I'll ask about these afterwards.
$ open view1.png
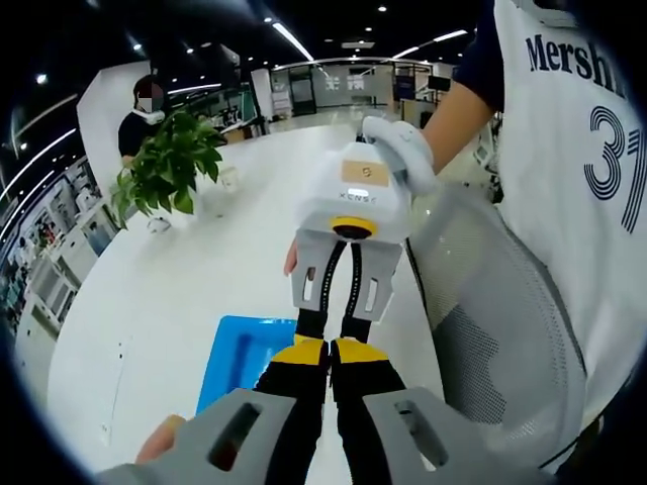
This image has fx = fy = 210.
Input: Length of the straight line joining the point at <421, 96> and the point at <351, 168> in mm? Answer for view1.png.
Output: 5770 millimetres.
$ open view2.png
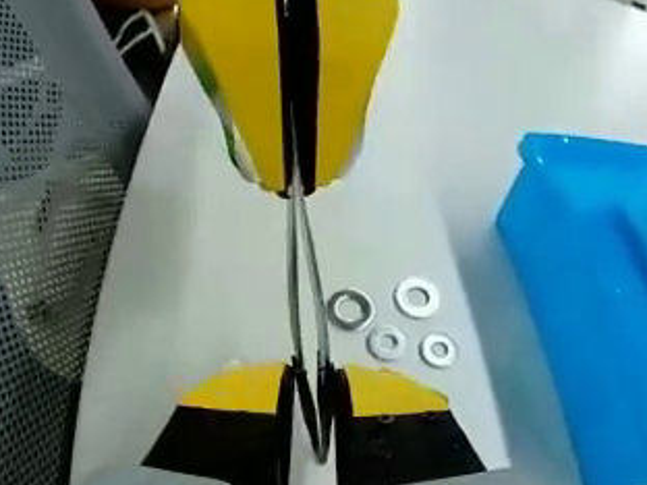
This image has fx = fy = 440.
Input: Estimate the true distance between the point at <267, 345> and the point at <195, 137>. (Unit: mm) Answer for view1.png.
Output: 521 millimetres.
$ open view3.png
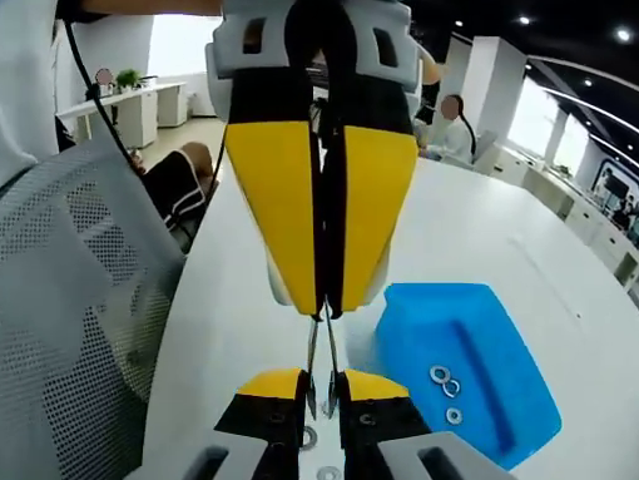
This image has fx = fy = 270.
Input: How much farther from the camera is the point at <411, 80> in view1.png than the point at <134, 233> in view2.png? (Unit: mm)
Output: 3855 millimetres.
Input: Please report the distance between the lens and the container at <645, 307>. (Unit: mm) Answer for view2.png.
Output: 191 millimetres.
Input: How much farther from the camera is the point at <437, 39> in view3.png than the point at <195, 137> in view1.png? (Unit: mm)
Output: 896 millimetres.
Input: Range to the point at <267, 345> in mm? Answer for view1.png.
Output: 281 millimetres.
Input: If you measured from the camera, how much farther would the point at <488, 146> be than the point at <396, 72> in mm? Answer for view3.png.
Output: 1849 millimetres.
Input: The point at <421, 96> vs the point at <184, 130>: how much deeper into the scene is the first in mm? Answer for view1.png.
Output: 3546 millimetres.
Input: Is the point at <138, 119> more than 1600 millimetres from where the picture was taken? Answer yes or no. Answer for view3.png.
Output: Yes.
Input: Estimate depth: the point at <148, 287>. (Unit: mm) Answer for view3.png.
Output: 226 millimetres.
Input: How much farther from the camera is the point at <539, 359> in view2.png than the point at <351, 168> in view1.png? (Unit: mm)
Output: 62 millimetres.
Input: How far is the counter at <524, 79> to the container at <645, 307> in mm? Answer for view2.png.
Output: 233 millimetres.
